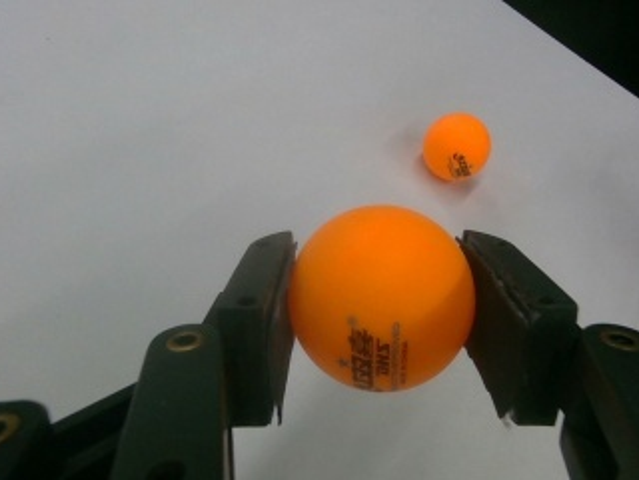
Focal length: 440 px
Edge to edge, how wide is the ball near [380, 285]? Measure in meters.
About 0.035 meters across.
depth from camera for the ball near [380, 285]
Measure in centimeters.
It's about 6.9 centimeters away.
